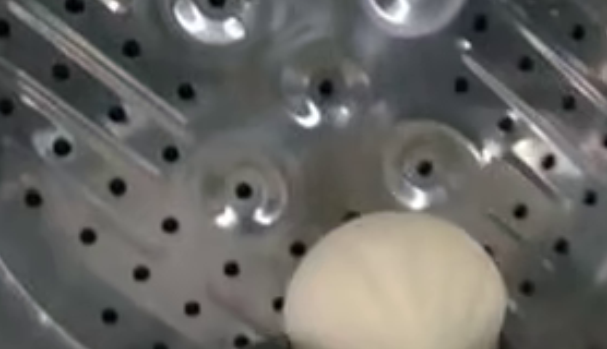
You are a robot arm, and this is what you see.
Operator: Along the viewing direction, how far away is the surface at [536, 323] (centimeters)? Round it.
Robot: 29
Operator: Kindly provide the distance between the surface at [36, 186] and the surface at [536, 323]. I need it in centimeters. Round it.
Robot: 21
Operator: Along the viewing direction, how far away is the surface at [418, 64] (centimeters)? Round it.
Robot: 28
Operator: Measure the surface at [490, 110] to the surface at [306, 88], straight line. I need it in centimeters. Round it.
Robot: 7
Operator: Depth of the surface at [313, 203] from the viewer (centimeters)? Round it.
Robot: 28
